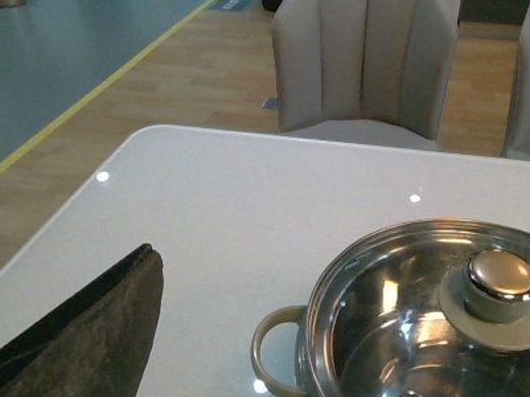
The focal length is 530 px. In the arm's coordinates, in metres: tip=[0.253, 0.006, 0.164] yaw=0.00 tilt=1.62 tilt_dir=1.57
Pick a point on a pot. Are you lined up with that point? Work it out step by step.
Pot: pixel (302, 359)
Going straight down, the gripper lands: below the picture
Error right in the picture ≈ -0.019 m
Error up in the picture ≈ 0.164 m
Picture right, in the arm's axes = (cos(yaw), sin(yaw)) = (cos(0.00), sin(0.00)) = (1.000, 0.000)
Picture up, in the arm's axes = (-sin(yaw), cos(yaw)) = (0.000, 1.000)
Move = error right * picture right + error up * picture up = -0.019 * (1.000, 0.000) + 0.164 * (0.000, 1.000) = (-0.019, 0.164) m
Target = tip + move = (0.253, 0.006) + (-0.019, 0.164) = (0.234, 0.170) m
Length of the move = sqrt((-0.019)^2 + 0.164^2) = 0.165 m
Lined up (within 0.02 m)? 0.165 >= 0.02, so no
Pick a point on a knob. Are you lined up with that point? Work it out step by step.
Knob: pixel (501, 281)
Going straight down, the gripper lands: below the picture
Error right in the picture ≈ 0.100 m
Error up in the picture ≈ 0.164 m
Picture right, in the arm's axes = (cos(yaw), sin(yaw)) = (cos(0.00), sin(0.00)) = (1.000, 0.000)
Picture up, in the arm's axes = (-sin(yaw), cos(yaw)) = (0.000, 1.000)
Move = error right * picture right + error up * picture up = 0.100 * (1.000, 0.000) + 0.164 * (0.000, 1.000) = (0.100, 0.164) m
Target = tip + move = (0.253, 0.006) + (0.100, 0.164) = (0.353, 0.170) m
Length of the move = sqrt(0.100^2 + 0.164^2) = 0.192 m
Lined up (within 0.02 m)? 0.192 >= 0.02, so no
